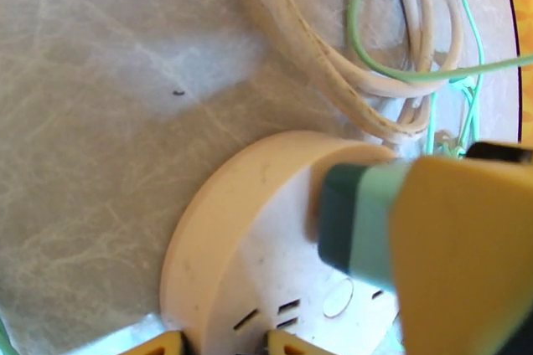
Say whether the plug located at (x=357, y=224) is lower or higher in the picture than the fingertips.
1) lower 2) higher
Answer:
2
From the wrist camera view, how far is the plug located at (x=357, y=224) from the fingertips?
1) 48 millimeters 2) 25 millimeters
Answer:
1
